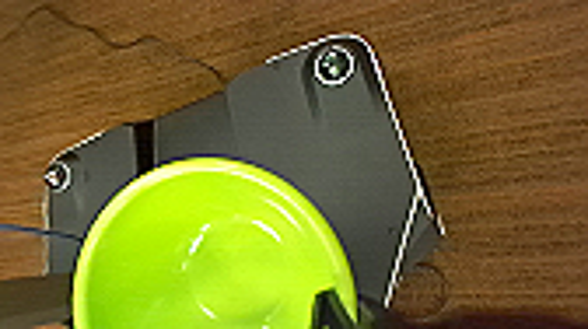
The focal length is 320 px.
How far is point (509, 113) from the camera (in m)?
0.591
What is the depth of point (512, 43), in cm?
57.9
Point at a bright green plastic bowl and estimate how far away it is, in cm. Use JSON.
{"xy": [211, 253], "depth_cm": 17.0}
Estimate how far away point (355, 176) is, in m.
0.401
